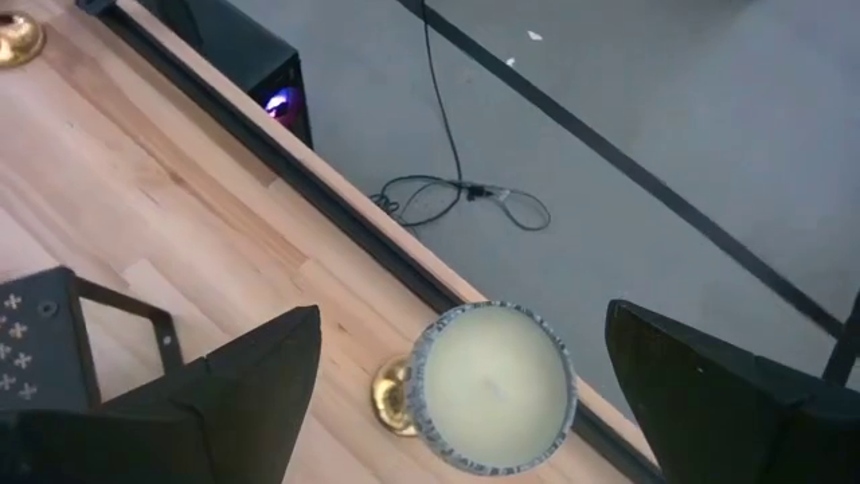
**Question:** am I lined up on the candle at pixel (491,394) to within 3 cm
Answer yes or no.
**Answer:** No.

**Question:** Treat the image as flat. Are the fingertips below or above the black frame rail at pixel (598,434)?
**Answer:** Above.

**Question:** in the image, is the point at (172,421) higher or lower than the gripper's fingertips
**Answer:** Lower.

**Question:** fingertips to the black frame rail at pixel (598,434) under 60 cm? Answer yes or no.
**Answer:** Yes.

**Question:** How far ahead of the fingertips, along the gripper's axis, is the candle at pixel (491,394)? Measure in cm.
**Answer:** About 3.0 cm.

